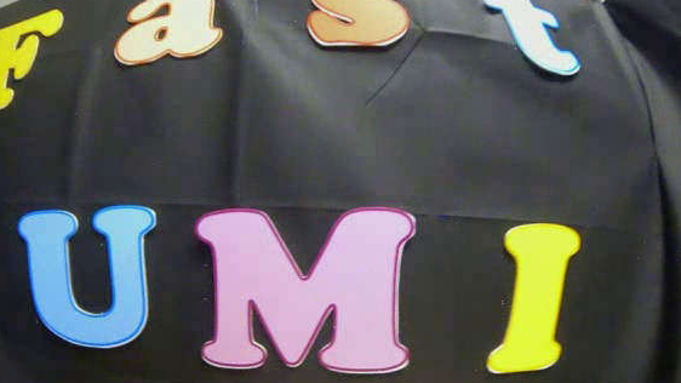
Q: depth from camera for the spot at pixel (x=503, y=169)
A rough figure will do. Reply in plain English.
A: In camera coordinates, the spot at pixel (x=503, y=169) has a depth of 65 cm.
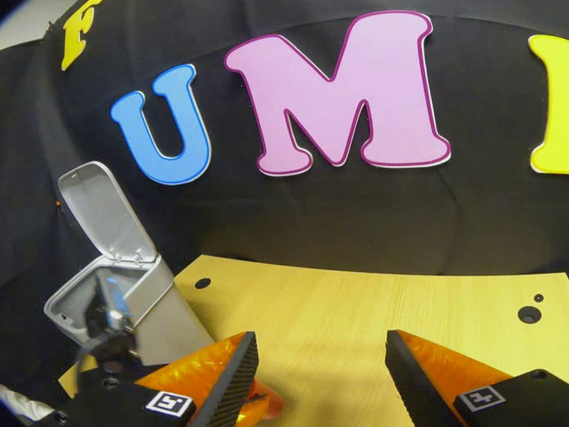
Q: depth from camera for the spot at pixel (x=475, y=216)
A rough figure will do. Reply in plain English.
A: In camera coordinates, the spot at pixel (x=475, y=216) has a depth of 44 cm.
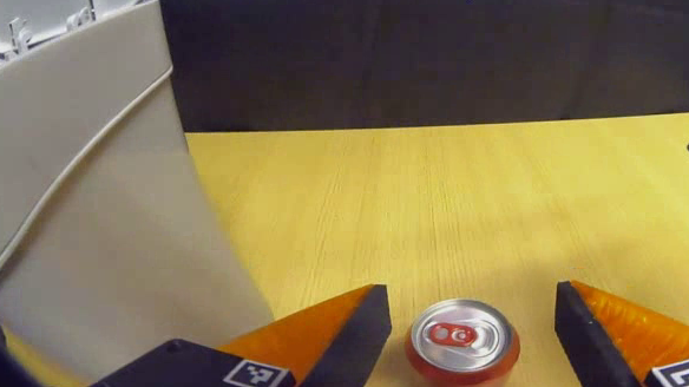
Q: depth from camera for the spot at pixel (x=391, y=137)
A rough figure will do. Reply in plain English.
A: In camera coordinates, the spot at pixel (x=391, y=137) has a depth of 58 cm.
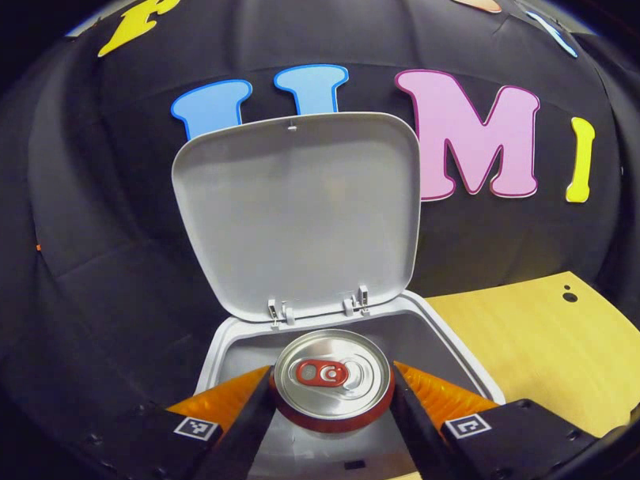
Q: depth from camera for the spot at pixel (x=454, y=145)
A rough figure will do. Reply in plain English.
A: In camera coordinates, the spot at pixel (x=454, y=145) has a depth of 42 cm.
